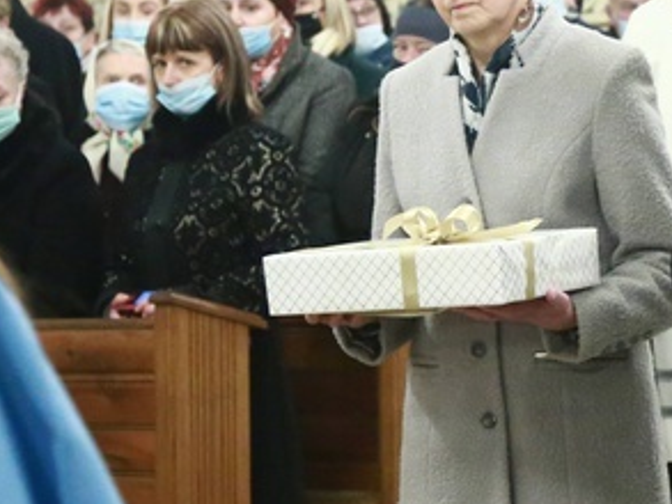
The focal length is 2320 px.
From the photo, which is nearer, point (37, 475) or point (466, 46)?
point (37, 475)

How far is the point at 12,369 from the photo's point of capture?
5.83 feet

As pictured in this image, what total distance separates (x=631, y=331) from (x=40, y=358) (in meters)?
2.14

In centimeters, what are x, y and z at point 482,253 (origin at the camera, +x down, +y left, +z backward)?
(0, -23, -362)

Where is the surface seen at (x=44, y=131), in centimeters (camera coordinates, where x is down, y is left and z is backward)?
(-30, 72, -580)

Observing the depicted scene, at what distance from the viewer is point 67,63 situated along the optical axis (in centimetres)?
828

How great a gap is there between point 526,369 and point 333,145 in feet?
8.39

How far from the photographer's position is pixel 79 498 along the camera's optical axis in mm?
1789

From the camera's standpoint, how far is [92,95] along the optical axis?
717 centimetres

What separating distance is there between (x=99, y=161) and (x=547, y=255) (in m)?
3.79

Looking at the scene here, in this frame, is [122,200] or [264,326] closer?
[264,326]

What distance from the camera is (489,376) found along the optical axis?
3.91 metres

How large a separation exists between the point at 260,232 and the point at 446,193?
1326 mm

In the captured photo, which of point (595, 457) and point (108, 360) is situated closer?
point (595, 457)

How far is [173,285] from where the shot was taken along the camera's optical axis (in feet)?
17.8

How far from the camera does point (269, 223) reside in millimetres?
5274

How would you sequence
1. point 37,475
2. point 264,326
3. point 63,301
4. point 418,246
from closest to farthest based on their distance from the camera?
point 37,475 < point 418,246 < point 264,326 < point 63,301

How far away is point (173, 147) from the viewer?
5572 millimetres

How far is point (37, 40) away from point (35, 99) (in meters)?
2.22

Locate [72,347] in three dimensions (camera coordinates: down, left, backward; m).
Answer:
(0.20, 0.57, -5.08)

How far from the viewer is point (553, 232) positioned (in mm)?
3723

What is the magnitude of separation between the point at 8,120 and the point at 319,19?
280 cm

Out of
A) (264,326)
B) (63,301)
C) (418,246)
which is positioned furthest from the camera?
(63,301)
